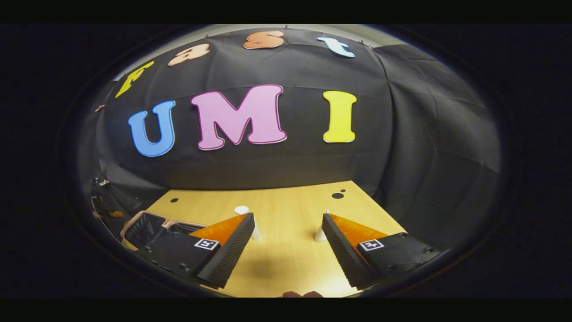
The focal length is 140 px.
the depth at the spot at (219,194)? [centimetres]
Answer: Roughly 66.2 centimetres.
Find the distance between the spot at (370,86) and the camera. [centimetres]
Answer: It's roughly 44.6 centimetres from the lens.
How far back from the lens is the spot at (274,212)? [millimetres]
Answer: 523 millimetres.
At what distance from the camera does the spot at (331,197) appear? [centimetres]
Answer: About 58.9 centimetres.
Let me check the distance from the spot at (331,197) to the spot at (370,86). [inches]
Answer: roughly 27.8 inches
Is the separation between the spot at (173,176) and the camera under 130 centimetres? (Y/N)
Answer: Y.
